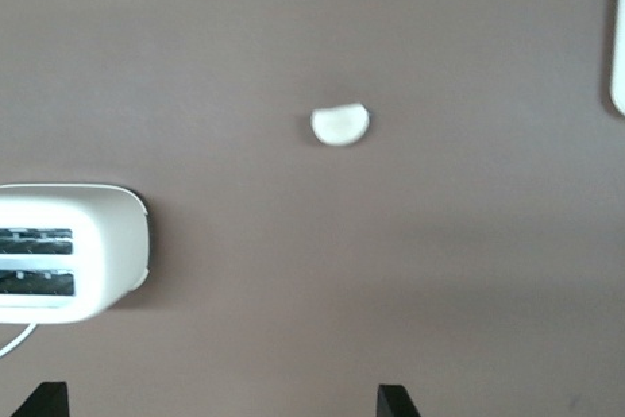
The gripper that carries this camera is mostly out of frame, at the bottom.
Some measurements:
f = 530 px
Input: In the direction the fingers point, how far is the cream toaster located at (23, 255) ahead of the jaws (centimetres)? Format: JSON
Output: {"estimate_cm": 38.3}
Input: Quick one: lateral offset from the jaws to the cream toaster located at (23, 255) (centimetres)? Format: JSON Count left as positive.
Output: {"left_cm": 23.4}
